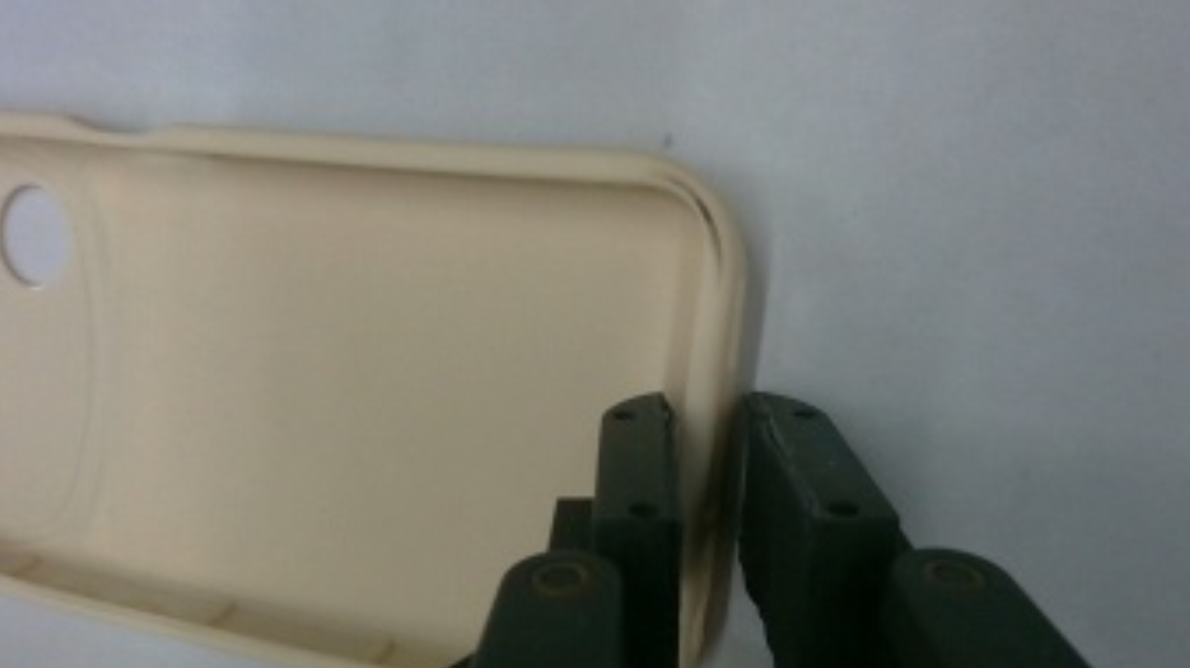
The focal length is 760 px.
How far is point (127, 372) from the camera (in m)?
0.13
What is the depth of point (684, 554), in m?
0.10
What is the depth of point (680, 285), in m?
0.10
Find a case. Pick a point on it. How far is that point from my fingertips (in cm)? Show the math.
Where the fingertips would meet: pixel (711, 457), depth ≈ 11.4 cm
Case: pixel (278, 344), depth ≈ 12.4 cm
Ahead = object depth − fingertip depth = 12.4 − 11.4 = 1.0 cm
Right of the fingertips ≈ -7.0 cm
Down from the fingertips ≈ -1.8 cm
Distance = √(ahead² + right² + down²) = √(1.0² + (-7.0)² + (-1.8)²) = 7.3 cm
